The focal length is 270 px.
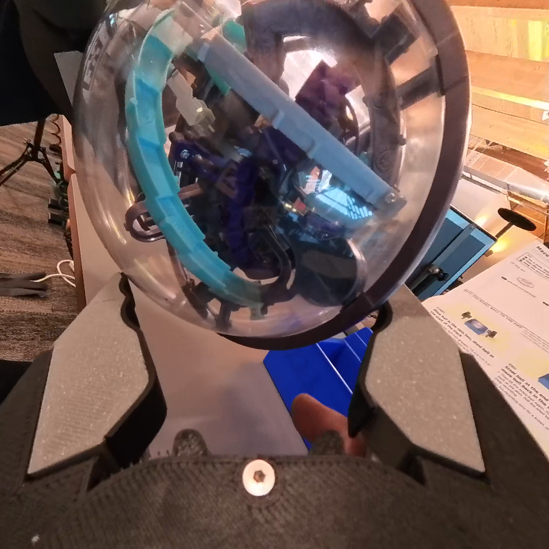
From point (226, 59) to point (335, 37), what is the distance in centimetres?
3.4

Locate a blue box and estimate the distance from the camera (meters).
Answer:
[312, 370], 0.336 meters

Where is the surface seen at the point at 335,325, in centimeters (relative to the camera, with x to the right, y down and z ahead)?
(2.2, 2.0, 10.1)

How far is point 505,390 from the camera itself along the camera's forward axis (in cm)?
42.9

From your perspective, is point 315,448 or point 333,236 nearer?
point 315,448

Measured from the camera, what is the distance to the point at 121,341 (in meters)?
0.080

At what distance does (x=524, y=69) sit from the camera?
3626mm

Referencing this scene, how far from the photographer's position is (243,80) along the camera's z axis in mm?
78

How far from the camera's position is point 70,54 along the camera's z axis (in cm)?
15.7

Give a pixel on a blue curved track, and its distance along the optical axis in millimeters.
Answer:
(158, 192), 84 millimeters

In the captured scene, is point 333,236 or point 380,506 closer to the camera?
point 380,506

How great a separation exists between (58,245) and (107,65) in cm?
177.2

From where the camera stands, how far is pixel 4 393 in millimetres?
341

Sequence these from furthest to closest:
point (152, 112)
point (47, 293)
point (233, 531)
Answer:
point (47, 293) > point (152, 112) > point (233, 531)

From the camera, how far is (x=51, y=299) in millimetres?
1138

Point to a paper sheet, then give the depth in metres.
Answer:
[511, 335], 0.473 metres

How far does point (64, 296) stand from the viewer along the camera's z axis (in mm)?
1196

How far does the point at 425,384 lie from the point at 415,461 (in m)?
0.021

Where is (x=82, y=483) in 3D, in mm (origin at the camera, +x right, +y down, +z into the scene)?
(-37, 40, 47)

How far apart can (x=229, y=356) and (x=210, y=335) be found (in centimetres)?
4.2
